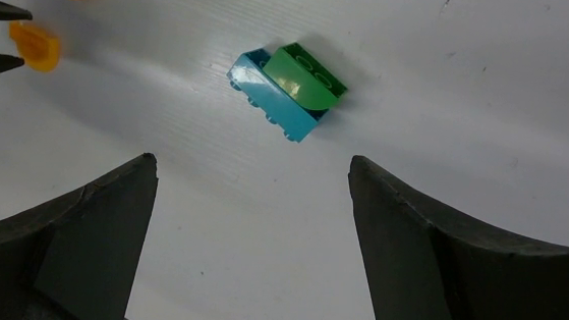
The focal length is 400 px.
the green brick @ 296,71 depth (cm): 23.7
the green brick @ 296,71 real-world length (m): 0.046
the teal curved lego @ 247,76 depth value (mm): 250
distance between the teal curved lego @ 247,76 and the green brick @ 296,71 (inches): 1.3
